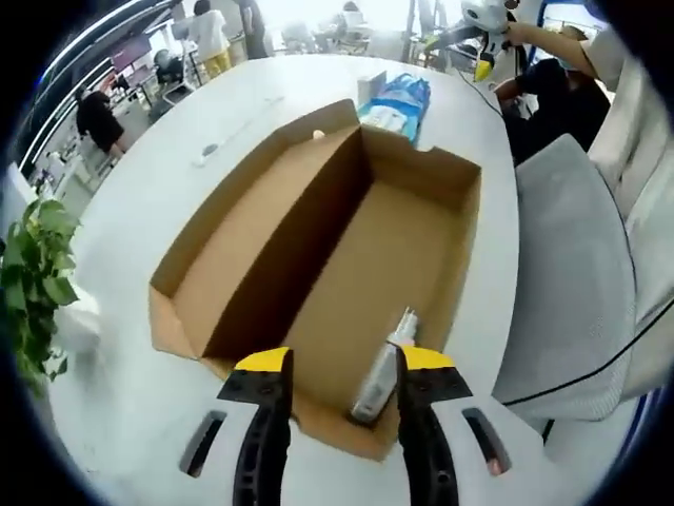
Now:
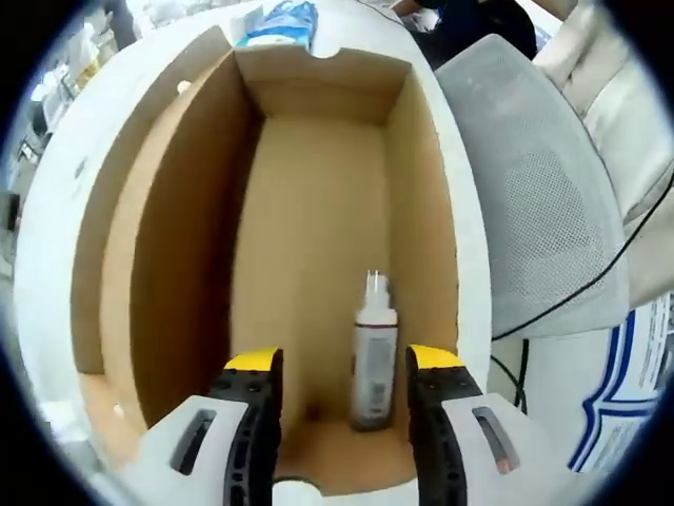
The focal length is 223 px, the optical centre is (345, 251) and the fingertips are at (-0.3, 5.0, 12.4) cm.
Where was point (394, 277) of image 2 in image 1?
[423, 321]
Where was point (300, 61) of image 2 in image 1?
[405, 150]
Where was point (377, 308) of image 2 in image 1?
[403, 335]
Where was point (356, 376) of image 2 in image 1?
[368, 376]
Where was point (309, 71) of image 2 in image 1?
[409, 158]
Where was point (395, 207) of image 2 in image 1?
[442, 273]
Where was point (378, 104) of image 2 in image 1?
[454, 194]
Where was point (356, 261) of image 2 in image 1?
[401, 302]
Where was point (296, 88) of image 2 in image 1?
[399, 166]
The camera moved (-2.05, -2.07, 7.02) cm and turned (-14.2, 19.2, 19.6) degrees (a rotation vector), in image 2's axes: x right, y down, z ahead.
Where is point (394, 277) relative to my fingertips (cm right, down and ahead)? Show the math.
In image 1: (423, 321)
Lens distortion: too large to triangulate
Depth by eye ≈ 16.7 cm
Right of the camera = (x − centre x) × depth / focal length = (394 − 345) × 16.7 / 223 = 3.7 cm
Down from the camera = (y − centre y) × depth / focal length = (277 − 251) × 16.7 / 223 = 1.9 cm
Offset = (right, down, depth) − fingertips = (3.7, 1.9, 16.7) − (-0.3, 5.0, 12.4) = (4.0, -3.1, 4.3) cm
Between the fingers? no
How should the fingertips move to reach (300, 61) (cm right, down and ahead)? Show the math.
In image 1: (405, 150)
Lens distortion: too large to triangulate
Depth by eye ≈ 13.2 cm
Right of the camera ≈ -3.7 cm
Down from the camera ≈ -15.7 cm
Offset = (right, down, depth) − fingertips = (-3.7, -15.7, 13.2) − (-0.3, 5.0, 12.4) = (-3.4, -20.7, 0.8) cm
Between the fingers? no
